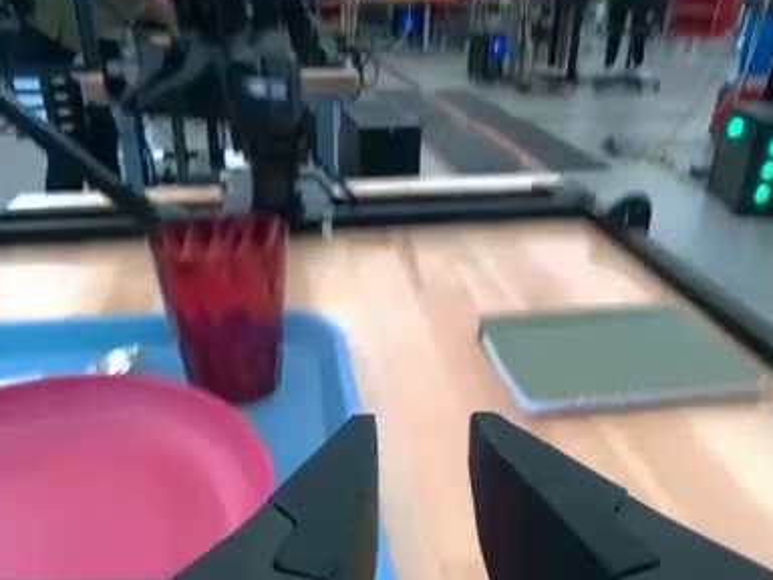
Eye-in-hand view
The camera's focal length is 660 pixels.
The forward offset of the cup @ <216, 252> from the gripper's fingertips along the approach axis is 32 centimetres.
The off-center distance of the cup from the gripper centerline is 11 centimetres to the left.
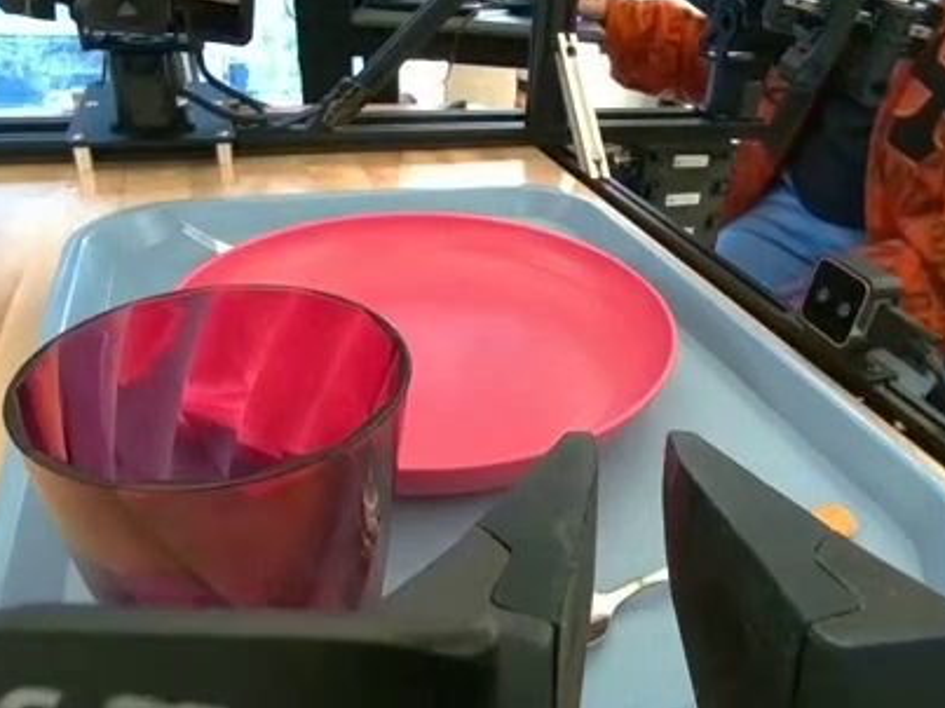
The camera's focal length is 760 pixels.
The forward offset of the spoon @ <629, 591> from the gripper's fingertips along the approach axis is 15 centimetres.
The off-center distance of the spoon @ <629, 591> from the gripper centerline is 2 centimetres to the right.
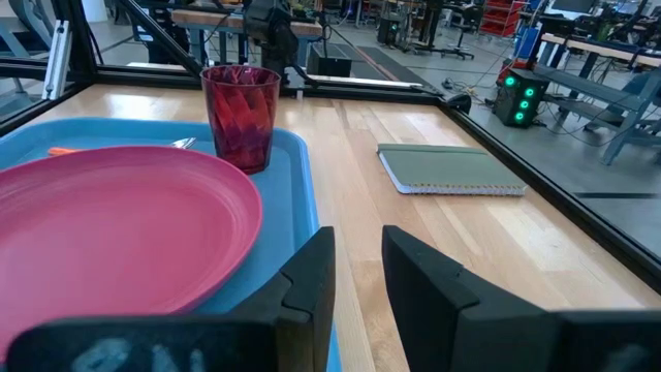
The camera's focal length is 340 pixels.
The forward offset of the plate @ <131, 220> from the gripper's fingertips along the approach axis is 18 centimetres.
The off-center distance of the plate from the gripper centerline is 20 centimetres to the left.
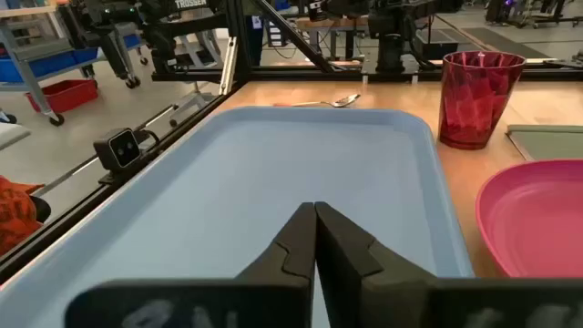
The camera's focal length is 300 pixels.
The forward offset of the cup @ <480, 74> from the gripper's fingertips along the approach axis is 27 centimetres.
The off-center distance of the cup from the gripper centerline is 21 centimetres to the right.
